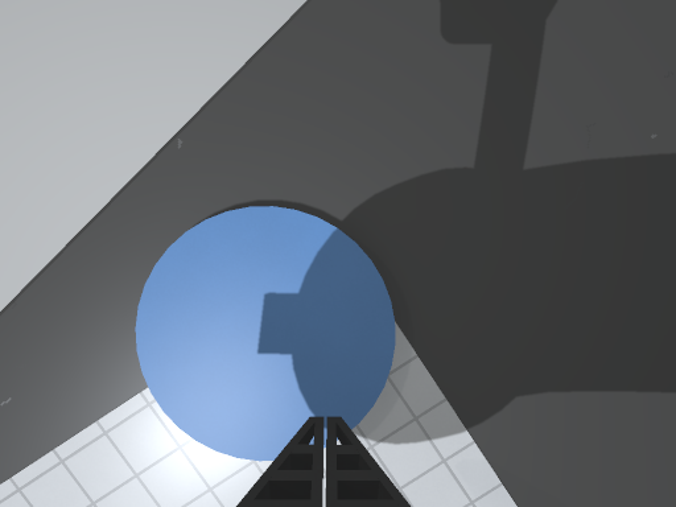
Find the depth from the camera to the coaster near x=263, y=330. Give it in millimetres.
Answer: 123 mm.
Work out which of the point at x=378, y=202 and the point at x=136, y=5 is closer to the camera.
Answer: The point at x=378, y=202.
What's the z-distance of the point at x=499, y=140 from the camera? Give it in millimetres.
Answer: 124 mm.
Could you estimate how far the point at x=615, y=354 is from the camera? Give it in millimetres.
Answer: 129 mm.
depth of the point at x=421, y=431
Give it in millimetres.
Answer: 130 mm.
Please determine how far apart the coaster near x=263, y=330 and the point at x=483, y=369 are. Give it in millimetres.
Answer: 76 mm.
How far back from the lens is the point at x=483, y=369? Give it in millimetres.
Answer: 129 mm.
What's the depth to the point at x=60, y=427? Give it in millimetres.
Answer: 129 mm.
